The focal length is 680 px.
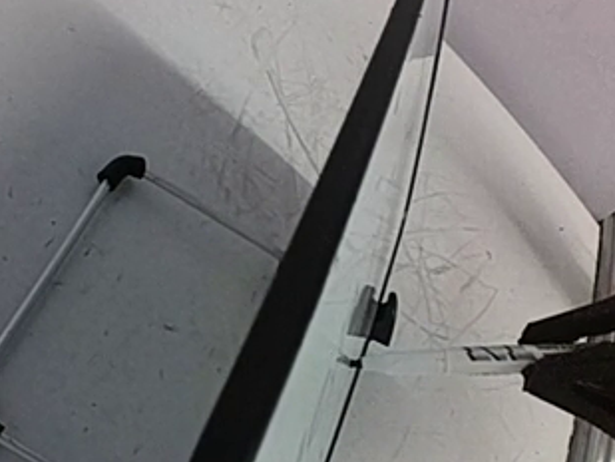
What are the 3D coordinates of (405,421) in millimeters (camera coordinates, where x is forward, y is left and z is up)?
(364, -56, -104)

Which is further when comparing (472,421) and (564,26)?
(564,26)

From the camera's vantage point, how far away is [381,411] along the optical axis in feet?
1.171

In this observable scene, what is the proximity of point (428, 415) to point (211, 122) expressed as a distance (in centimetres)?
21.0

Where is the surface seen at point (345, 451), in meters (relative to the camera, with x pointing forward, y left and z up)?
(0.329, -0.021, -0.109)

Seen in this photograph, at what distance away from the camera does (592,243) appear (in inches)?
25.82

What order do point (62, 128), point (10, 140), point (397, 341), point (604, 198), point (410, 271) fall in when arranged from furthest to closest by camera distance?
point (604, 198) > point (410, 271) > point (397, 341) > point (62, 128) > point (10, 140)

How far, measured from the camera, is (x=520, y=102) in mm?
682

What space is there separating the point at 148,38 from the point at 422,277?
0.747ft

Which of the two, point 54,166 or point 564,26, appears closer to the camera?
point 54,166

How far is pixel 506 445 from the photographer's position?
0.414m

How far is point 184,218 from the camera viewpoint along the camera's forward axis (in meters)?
0.337

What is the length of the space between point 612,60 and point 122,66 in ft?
1.601

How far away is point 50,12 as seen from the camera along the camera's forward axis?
354mm

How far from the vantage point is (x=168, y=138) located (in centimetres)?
35.9

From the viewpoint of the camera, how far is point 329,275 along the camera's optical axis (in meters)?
0.085

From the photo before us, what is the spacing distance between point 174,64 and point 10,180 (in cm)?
14.3

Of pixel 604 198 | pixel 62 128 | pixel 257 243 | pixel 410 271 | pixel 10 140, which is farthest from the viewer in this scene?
pixel 604 198

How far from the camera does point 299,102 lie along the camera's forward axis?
450mm

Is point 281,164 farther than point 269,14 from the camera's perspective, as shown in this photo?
No

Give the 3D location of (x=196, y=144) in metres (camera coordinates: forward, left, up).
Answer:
(0.369, 0.061, 0.048)

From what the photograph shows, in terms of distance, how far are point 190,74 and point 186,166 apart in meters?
0.072

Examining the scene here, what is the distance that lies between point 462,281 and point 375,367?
0.130m
